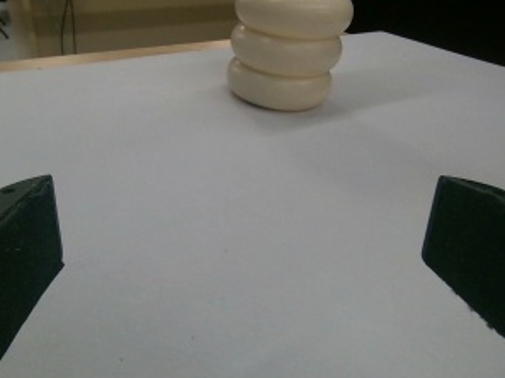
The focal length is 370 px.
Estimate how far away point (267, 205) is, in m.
0.231
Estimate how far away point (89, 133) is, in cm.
28.7
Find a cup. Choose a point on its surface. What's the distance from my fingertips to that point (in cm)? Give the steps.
Where the fingertips would meet: pixel (235, 189), depth ≈ 11.2 cm
Cup: pixel (289, 48), depth ≈ 31.0 cm
Forward = object depth − fingertip depth = 31.0 − 11.2 = 19.8 cm
Right of the fingertips ≈ 6.4 cm
Down from the fingertips ≈ -11.5 cm
Distance = √(forward² + right² + down²) = √(19.8² + 6.4² + (-11.5)²) = 23.8 cm
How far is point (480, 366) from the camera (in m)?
0.152
